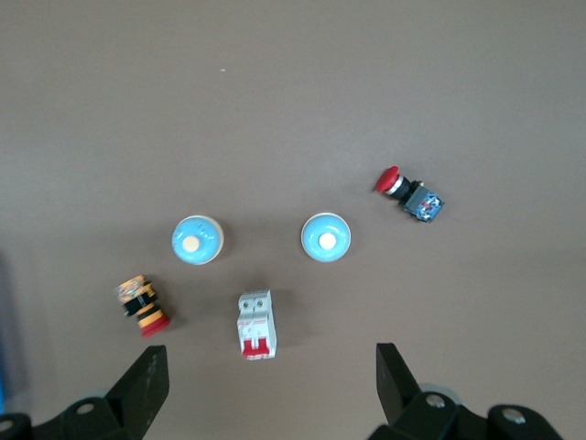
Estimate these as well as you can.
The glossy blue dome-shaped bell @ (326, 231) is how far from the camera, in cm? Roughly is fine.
roughly 43 cm
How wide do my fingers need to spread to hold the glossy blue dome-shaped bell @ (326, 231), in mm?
roughly 60 mm
